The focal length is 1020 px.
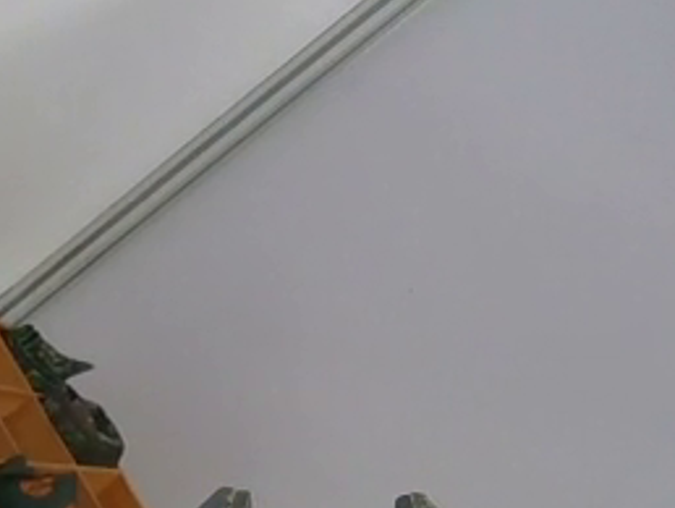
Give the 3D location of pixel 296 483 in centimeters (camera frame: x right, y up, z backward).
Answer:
(-4.1, -23.4, -102.2)

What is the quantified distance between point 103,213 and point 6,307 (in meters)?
0.15

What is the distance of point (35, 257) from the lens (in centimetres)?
110.7

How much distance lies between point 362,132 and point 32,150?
1.097 ft

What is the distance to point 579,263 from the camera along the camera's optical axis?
0.99 metres

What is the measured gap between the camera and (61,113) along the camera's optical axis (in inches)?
36.50

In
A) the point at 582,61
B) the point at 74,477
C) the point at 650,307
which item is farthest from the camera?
the point at 582,61

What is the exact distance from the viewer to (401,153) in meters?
1.07

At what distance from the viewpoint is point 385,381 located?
1.02m

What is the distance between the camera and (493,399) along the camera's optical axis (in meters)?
0.99

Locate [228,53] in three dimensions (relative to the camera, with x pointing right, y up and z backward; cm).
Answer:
(-10.5, 19.0, -101.2)

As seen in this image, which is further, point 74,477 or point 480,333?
point 480,333

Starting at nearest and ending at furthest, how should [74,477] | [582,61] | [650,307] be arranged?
[74,477]
[650,307]
[582,61]

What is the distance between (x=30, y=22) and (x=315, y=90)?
14.41 inches

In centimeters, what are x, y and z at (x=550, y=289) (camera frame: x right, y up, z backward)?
(20.8, -3.6, -99.8)

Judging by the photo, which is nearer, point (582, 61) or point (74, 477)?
point (74, 477)

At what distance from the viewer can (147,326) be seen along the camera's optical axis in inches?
43.28

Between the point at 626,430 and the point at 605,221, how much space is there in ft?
0.67

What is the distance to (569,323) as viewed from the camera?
987 millimetres

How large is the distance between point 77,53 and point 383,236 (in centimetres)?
35.4

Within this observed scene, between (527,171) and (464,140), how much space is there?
0.238ft

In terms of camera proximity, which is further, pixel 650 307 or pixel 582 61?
pixel 582 61

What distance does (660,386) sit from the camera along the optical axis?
3.117ft
